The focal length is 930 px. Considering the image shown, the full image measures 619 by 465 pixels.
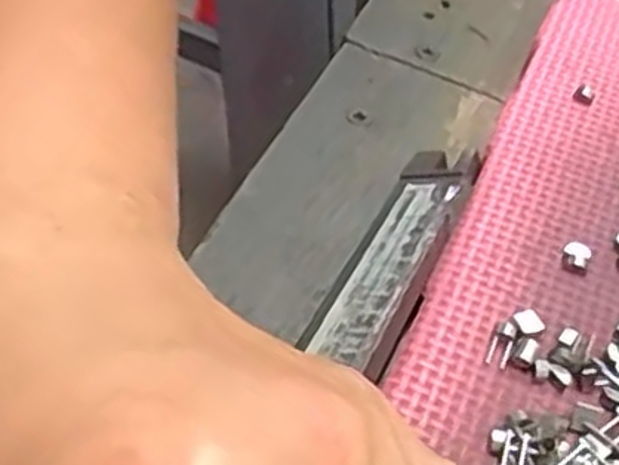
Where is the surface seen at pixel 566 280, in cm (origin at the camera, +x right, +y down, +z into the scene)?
(6.7, 1.3, 24.0)

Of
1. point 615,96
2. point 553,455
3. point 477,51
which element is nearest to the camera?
point 553,455

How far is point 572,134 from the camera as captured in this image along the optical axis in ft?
0.92

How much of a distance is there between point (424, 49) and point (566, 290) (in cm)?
11.9

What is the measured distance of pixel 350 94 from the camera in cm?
30.3

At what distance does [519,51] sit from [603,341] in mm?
134

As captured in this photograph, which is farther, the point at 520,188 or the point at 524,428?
the point at 520,188

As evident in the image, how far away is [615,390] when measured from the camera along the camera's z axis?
0.700 feet

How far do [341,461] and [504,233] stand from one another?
144 mm

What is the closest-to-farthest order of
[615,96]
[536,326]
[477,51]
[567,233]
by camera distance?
[536,326], [567,233], [615,96], [477,51]

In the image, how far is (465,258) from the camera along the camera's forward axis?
24.1 centimetres

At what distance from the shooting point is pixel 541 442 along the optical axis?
0.656 ft

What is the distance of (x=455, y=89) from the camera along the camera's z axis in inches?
12.31

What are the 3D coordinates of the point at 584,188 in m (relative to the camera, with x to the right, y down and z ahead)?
(0.079, -0.013, 0.264)

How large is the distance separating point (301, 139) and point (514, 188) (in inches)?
2.57

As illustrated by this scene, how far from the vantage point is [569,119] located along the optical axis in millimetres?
284

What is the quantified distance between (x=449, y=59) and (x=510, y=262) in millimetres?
105

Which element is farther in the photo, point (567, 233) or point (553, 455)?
point (567, 233)

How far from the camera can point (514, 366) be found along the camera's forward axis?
217 millimetres

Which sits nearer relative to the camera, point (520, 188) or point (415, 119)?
point (520, 188)

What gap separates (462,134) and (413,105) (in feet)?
0.06

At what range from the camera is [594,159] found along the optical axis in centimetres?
27.2

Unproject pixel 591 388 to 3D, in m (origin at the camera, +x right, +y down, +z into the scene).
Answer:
(0.066, 0.037, 0.214)
